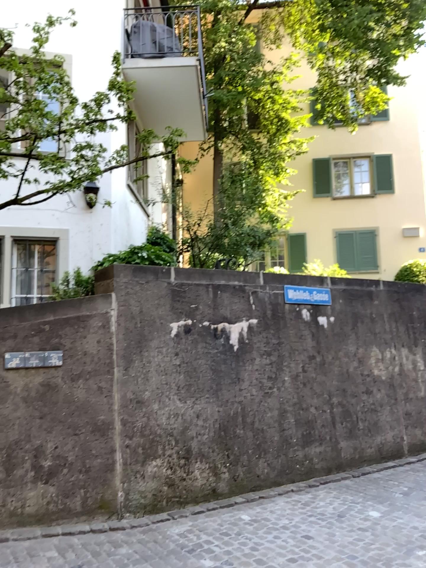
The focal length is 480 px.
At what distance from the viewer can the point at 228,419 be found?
4699 millimetres

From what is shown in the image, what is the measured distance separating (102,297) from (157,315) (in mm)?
553

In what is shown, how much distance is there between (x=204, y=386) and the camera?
181 inches

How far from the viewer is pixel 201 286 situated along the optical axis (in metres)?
4.80

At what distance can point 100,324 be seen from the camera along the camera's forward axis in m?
4.06

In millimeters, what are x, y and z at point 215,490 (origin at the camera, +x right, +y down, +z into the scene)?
(12, 1935, 4426)

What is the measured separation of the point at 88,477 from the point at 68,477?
16 centimetres

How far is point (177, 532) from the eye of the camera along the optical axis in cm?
360

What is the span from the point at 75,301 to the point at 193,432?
1614mm

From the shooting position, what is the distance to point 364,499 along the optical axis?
450 centimetres

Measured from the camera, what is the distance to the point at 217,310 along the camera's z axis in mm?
4848

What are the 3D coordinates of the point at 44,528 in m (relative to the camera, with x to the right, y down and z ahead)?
(-1.25, 1.80, 3.49)

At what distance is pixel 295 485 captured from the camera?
4805mm

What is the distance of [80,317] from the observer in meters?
3.99

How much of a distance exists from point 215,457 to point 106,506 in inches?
44.2

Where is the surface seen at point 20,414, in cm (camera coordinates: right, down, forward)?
(-148, 101, 362)
